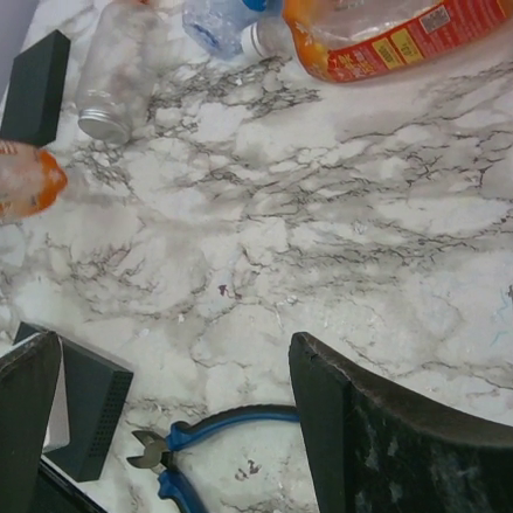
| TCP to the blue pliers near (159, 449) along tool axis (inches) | 1.9 |
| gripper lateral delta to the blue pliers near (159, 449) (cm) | 1.8 left |
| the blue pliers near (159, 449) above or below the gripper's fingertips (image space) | below |
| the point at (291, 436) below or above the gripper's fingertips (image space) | below |
